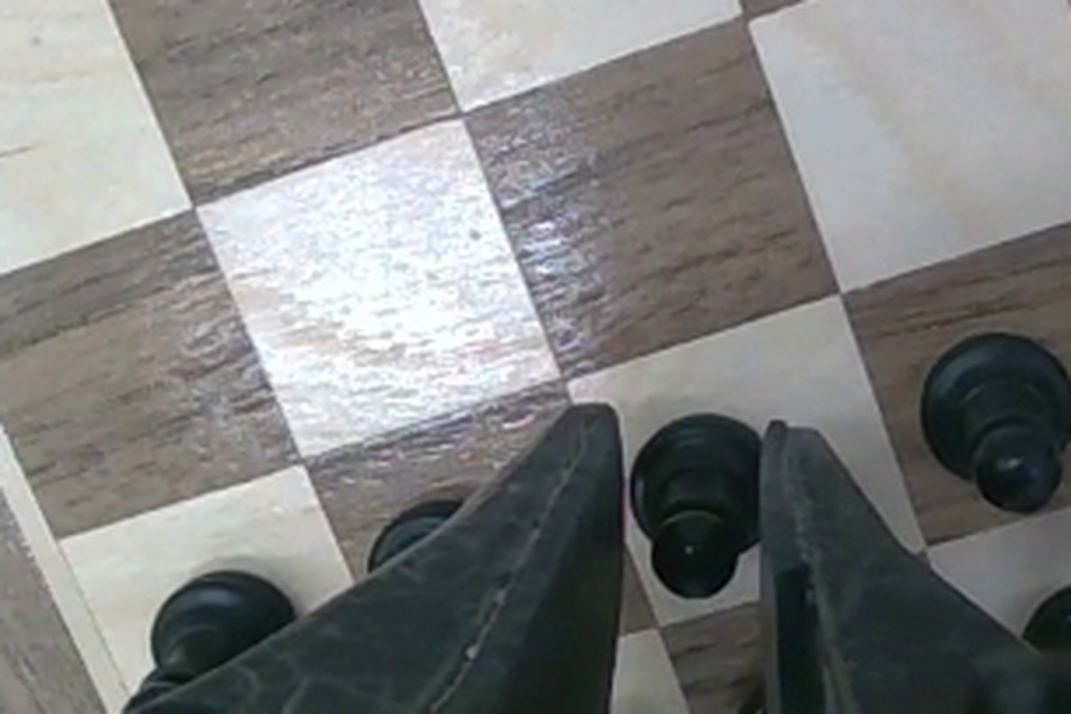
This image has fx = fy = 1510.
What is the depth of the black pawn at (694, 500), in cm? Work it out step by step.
Physical size ≈ 1.9 cm
Edge pixels: (694, 418), (694, 600)
Size in the image = 600 - 418 = 182 px
Distance from the camera = focal length · physical size / size in the image = 1510 · 1.9 / 182 = 15.8 cm
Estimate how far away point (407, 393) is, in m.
0.161
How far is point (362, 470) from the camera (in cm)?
16.3
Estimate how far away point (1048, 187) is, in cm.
15.2
